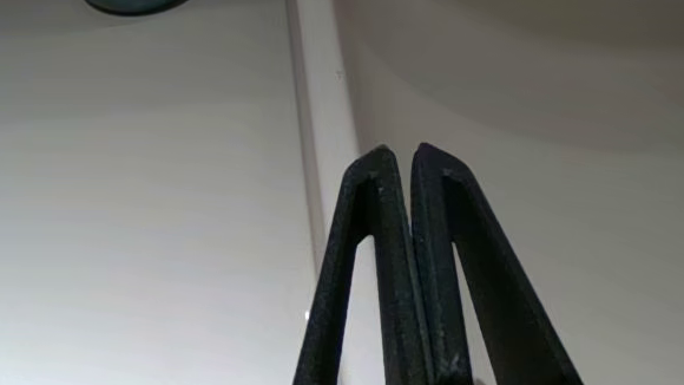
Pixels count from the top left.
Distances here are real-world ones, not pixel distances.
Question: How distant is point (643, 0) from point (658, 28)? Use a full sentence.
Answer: The real-world distance between point (658, 28) and point (643, 0) is approximately 0.022 m.

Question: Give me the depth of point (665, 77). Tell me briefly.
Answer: Point (665, 77) sits 0.476 m from the camera.

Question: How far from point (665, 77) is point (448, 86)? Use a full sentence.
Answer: A string stretched from point (448, 86) to point (665, 77) would measure 0.149 m.

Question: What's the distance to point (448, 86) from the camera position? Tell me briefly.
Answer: Point (448, 86) lies at roughly 0.428 m from the camera.

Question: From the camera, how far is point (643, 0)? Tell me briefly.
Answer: From the lens, point (643, 0) is about 0.467 m away.

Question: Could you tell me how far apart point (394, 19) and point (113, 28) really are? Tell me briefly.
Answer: distance from point (394, 19) to point (113, 28) is roughly 0.157 m

